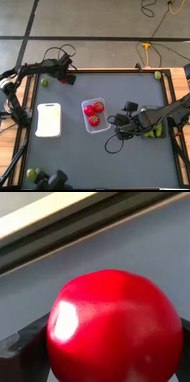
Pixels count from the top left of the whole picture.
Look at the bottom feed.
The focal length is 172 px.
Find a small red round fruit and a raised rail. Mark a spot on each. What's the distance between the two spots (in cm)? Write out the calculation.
Small red round fruit: at (114, 323), depth ~ 6.5 cm
Raised rail: at (29, 239), depth ~ 13.1 cm
Offset in the image plane ~ 7.7 cm
Depth offset = 13.1 - 6.5 = 6.6 cm
Distance = sqrt(offset in the image plane**2 + depth offset**2) = sqrt(7.7**2 + 6.6**2) = 10.1 cm
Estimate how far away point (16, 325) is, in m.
0.15
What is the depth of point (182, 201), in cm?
13.2
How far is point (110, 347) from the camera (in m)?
0.06
